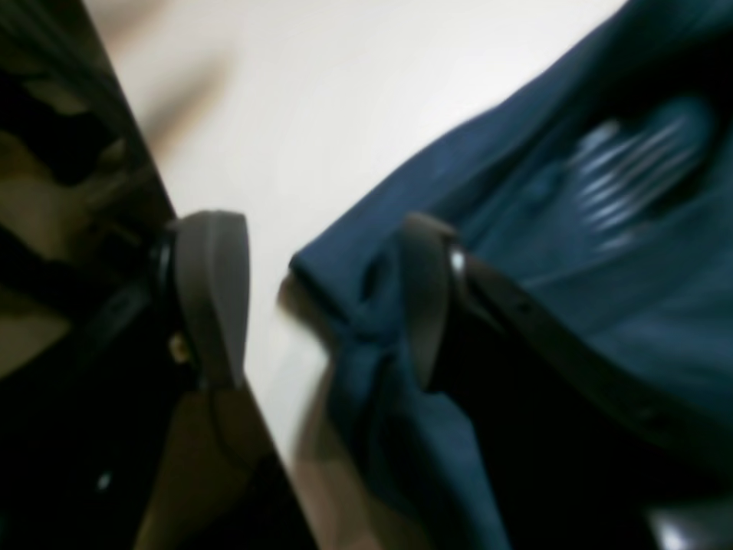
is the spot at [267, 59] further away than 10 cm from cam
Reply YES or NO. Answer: YES
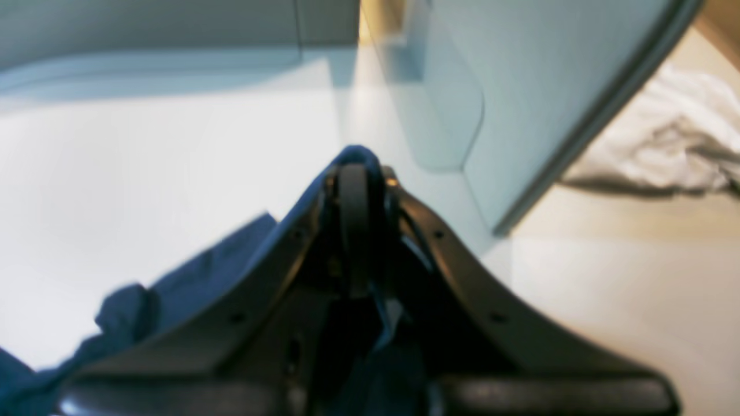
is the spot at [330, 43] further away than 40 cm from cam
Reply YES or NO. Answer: YES
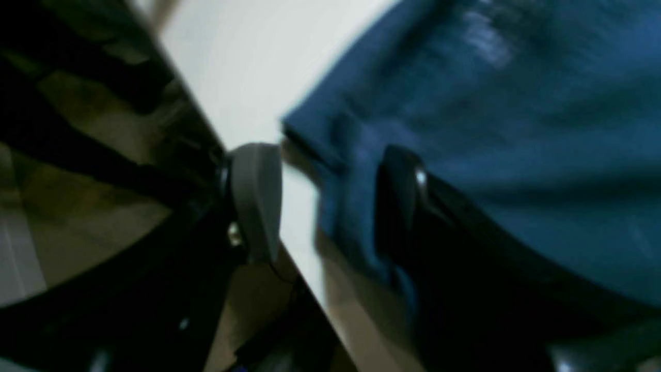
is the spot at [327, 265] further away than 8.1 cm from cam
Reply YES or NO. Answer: YES
